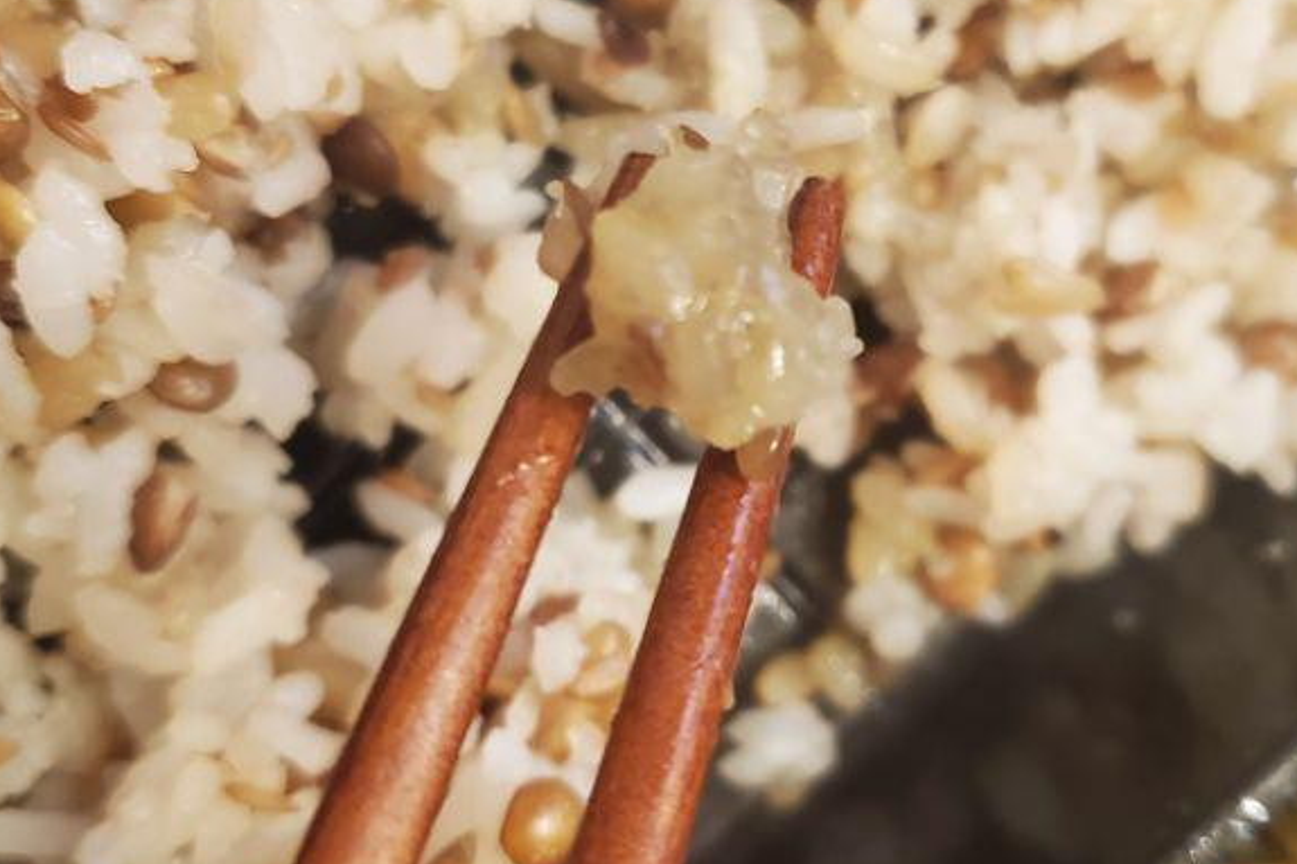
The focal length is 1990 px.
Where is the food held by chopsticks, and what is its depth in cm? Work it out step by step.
Location: (716, 289)
Opposite edges: (707, 122), (725, 447)
Size in the image = √((725 − 707)² + (447 − 122)²) = 325 px
True size ≈ 2.4 cm
Distance = focal length × true size / size in the image = 1990 × 2.4 / 325 = 14.7 cm
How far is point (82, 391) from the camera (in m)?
0.170
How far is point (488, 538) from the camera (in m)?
0.147
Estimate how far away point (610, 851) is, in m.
0.139
